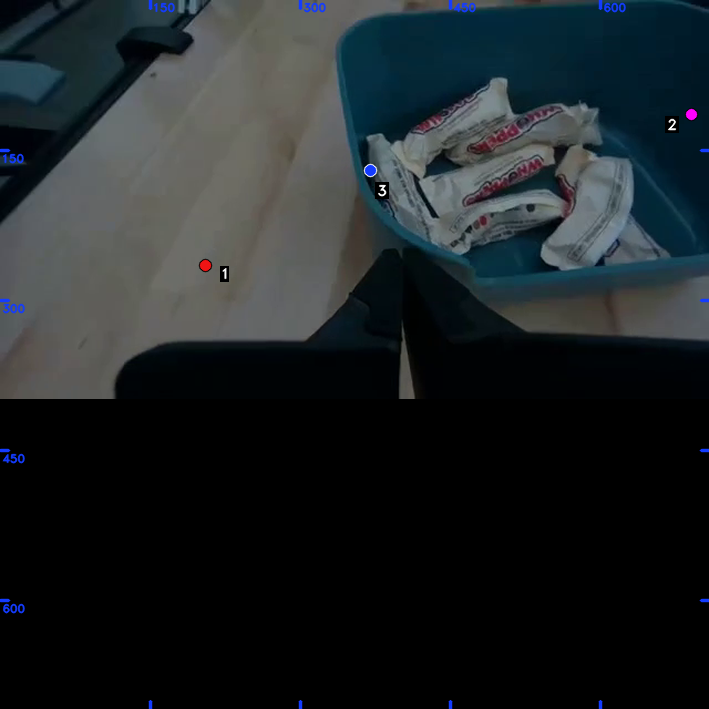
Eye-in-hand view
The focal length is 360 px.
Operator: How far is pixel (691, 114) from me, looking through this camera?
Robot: Around 0.194 m
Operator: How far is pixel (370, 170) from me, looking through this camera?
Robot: Around 0.198 m
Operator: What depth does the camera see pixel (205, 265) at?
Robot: Around 0.190 m
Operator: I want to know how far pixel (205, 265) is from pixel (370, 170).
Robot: Around 0.101 m
